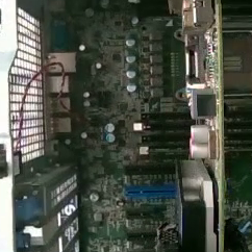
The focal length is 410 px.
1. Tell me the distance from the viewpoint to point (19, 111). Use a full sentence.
Looking through the camera, point (19, 111) is about 0.300 metres away.
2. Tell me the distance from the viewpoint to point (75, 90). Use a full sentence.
Looking through the camera, point (75, 90) is about 0.383 metres away.
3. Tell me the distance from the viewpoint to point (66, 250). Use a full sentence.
Looking through the camera, point (66, 250) is about 0.341 metres away.
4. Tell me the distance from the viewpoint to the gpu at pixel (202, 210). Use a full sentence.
Looking through the camera, the gpu at pixel (202, 210) is about 0.132 metres away.
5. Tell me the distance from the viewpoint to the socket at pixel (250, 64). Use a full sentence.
Looking through the camera, the socket at pixel (250, 64) is about 0.367 metres away.
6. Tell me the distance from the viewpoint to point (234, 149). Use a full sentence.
Looking through the camera, point (234, 149) is about 0.370 metres away.
